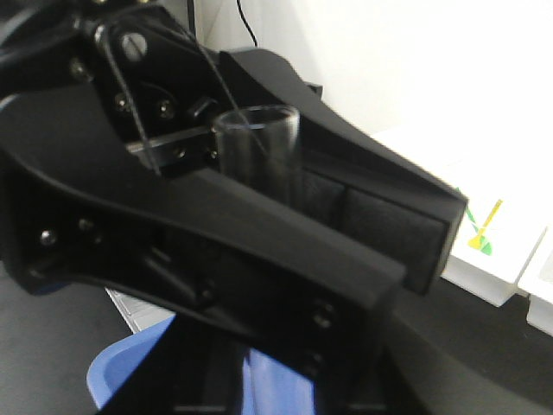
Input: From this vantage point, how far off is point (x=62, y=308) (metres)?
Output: 0.493 m
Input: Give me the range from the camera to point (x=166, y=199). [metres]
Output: 0.074 m
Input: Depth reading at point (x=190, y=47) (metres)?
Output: 0.116 m
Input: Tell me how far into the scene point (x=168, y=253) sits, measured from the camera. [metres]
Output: 0.079 m
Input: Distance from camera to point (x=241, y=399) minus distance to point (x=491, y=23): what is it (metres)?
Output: -0.541 m
